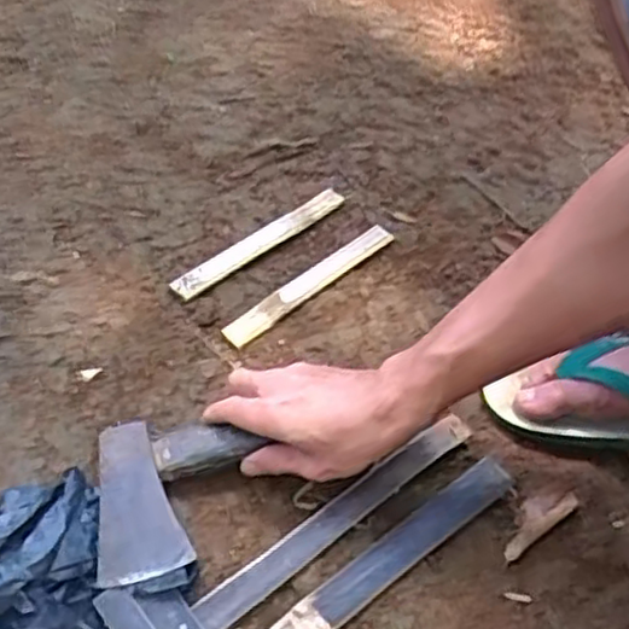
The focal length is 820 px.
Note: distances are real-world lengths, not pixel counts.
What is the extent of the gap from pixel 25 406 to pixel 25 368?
3.8 centimetres

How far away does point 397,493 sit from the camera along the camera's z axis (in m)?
0.624

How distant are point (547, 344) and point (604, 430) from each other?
173 millimetres

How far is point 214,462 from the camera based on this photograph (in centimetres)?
60.1

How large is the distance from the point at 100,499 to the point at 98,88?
528 millimetres

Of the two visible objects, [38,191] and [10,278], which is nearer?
[10,278]

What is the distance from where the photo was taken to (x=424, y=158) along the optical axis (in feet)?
2.920

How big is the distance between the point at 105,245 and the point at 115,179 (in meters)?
0.097

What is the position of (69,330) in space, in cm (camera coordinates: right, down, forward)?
(-21.4, 1.4, 70.3)

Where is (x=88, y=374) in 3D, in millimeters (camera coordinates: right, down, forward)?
(-191, 51, 681)

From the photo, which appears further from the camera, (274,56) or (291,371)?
(274,56)

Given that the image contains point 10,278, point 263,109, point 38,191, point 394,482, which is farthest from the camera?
point 263,109

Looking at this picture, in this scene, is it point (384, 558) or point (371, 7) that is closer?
point (384, 558)

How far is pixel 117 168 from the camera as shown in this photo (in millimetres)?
848

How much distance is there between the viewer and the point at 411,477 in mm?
629

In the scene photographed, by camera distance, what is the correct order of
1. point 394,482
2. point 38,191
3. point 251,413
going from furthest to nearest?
1. point 38,191
2. point 394,482
3. point 251,413

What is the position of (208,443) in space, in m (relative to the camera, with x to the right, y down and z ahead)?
(-0.079, 0.095, 0.601)

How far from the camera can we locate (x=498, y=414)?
0.676 m

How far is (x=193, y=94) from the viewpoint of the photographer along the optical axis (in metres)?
0.925

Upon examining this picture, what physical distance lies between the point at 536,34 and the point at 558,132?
0.532 feet

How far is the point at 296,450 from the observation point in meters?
0.566

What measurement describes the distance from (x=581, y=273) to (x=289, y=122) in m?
0.512

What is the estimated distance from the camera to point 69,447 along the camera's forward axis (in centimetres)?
63.2
